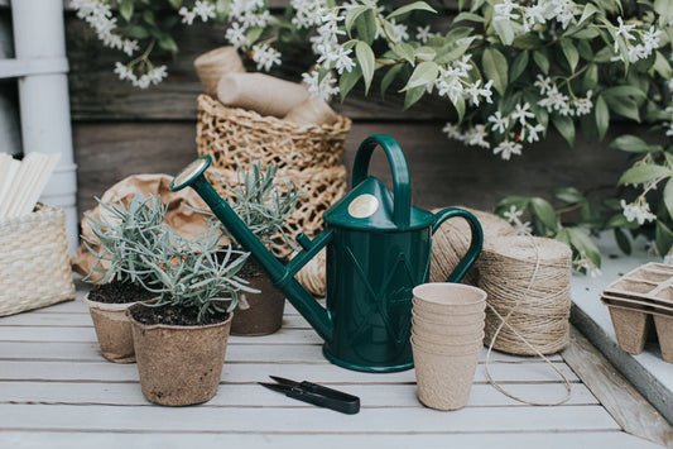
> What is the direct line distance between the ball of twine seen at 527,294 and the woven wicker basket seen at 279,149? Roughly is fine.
0.34m
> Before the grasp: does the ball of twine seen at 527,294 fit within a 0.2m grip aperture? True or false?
True
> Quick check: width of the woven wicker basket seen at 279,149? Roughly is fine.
0.19m
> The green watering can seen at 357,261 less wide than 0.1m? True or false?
False
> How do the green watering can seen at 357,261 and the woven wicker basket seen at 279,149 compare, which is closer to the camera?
The green watering can
